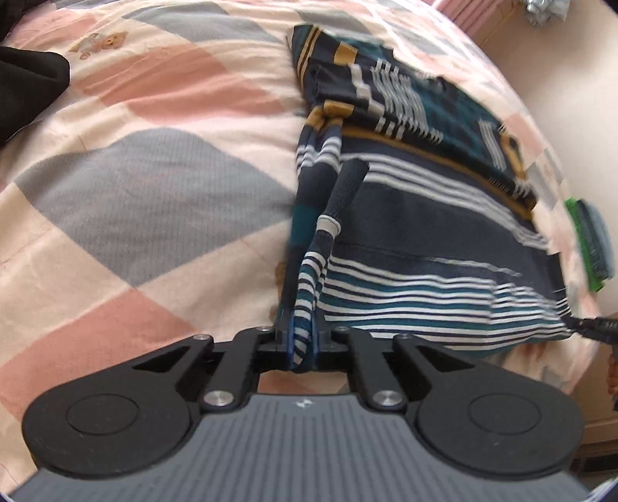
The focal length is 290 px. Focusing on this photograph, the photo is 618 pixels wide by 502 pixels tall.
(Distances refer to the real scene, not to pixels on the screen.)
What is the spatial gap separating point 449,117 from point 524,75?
6.202 feet

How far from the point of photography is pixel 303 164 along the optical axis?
0.725 ft

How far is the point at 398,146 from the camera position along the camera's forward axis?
0.942 ft

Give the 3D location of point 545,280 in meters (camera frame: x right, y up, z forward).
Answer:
(0.359, -0.050, 0.315)

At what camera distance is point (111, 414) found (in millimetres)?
46

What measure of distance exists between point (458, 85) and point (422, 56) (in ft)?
0.362

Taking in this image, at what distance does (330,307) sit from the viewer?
184mm

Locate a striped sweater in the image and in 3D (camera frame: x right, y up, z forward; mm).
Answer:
(425,216), at (110, 28, 248)

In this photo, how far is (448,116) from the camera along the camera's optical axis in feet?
1.180

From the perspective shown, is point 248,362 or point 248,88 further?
point 248,88

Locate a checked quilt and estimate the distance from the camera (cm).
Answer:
(154, 201), 16.0 cm

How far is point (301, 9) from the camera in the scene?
384 millimetres

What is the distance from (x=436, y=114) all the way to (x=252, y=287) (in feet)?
1.151

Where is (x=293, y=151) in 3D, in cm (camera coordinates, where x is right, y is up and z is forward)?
(-0.9, 8.0, 23.1)

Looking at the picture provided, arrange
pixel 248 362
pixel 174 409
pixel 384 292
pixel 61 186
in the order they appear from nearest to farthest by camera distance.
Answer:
pixel 174 409, pixel 248 362, pixel 61 186, pixel 384 292

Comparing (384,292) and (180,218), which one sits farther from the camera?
(384,292)

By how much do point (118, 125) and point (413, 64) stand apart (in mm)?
506

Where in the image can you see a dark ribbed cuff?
[349,181]

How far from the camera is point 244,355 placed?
8.1cm

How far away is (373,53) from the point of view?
0.370 m
